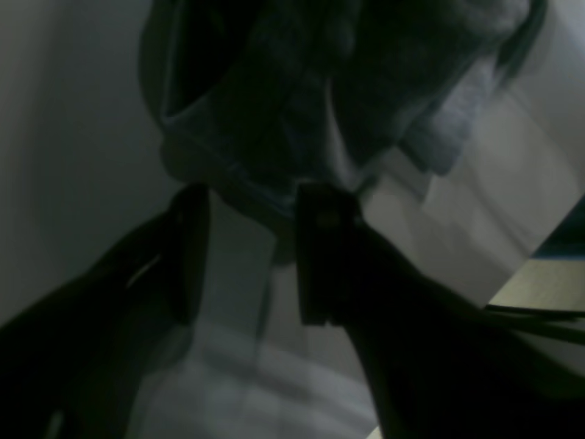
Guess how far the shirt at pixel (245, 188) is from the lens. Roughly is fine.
Looks like 117 mm.

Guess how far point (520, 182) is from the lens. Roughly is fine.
Looks like 176 mm.

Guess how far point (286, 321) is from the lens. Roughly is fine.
Looks like 125 mm.

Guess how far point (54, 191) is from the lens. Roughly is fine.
Looks like 95 mm.

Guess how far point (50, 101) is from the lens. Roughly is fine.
Looks like 95 mm.

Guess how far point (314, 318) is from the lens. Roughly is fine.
Looks like 96 mm.

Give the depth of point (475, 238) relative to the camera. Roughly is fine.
Approximately 162 mm.

